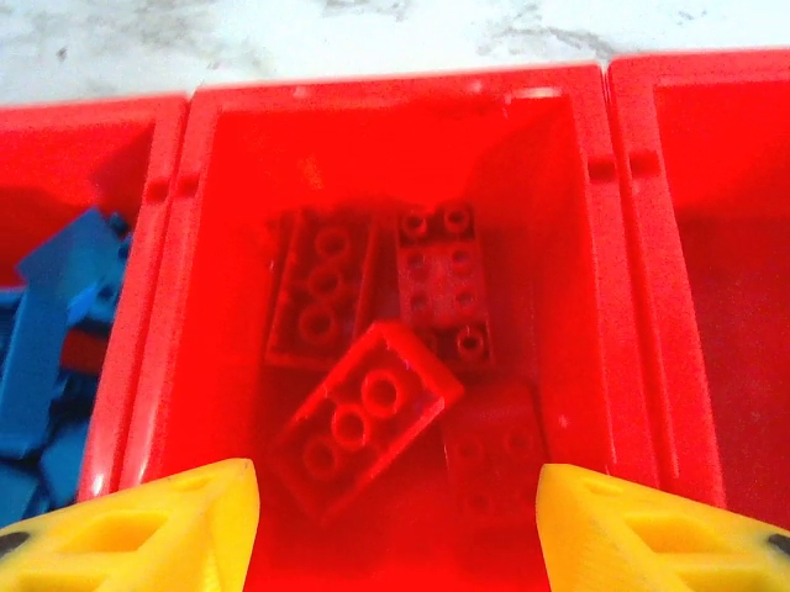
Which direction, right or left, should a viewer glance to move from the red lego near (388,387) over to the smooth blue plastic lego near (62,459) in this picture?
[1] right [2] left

2

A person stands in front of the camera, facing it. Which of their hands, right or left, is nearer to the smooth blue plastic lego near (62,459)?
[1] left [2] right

2

